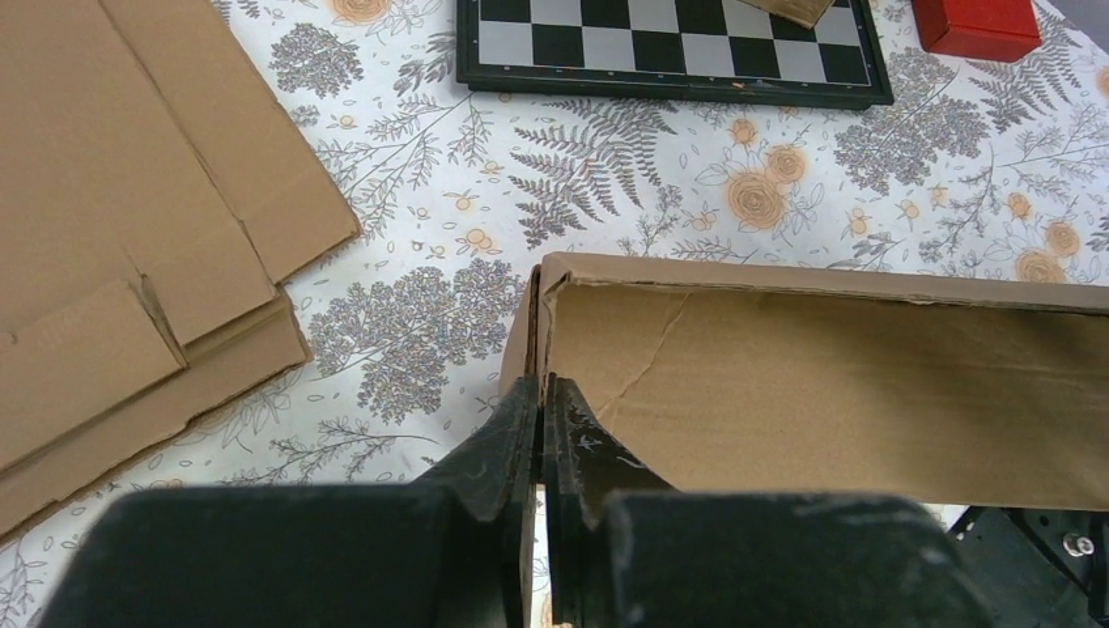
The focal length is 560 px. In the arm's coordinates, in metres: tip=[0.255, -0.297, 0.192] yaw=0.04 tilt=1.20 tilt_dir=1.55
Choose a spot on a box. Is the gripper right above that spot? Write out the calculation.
Box: pixel (171, 202)
Going straight down, the gripper lands at: (507, 454)
Offset right in the picture ~ -0.203 m
Offset up in the picture ~ 0.140 m
Picture right, in the arm's axes = (cos(yaw), sin(yaw)) = (cos(0.04), sin(0.04)) = (0.999, 0.040)
Picture up, in the arm's axes = (-sin(yaw), cos(yaw)) = (-0.040, 0.999)
Move = offset right * picture right + offset up * picture up = -0.203 * (0.999, 0.040) + 0.140 * (-0.040, 0.999) = (-0.208, 0.132) m
Target = tip + move = (0.255, -0.297) + (-0.208, 0.132) = (0.047, -0.165) m
Distance to move = sqrt((-0.208)**2 + 0.132**2) = 0.246 m
Lined up (within 0.02 m)? 0.246 >= 0.02, so no
